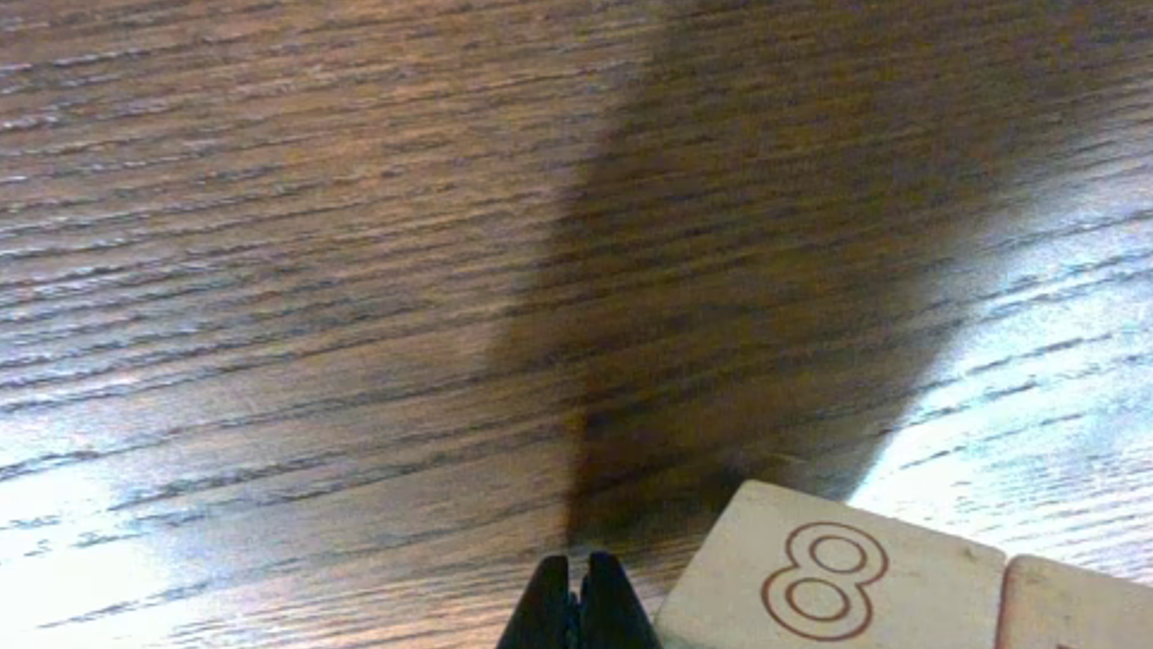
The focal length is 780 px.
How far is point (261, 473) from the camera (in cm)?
8.9
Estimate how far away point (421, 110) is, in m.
0.077
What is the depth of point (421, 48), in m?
0.075
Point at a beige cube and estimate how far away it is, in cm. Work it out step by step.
Pixel: (834, 604)
Endpoints: (664, 604), (993, 641)
Apparent size = √((993 − 664)² + (641 − 604)²) = 331 px
Physical size ≈ 3.3 cm
Distance from the camera = focal length × physical size ÷ apparent size = 780 × 3.3 ÷ 331 = 7.8 cm
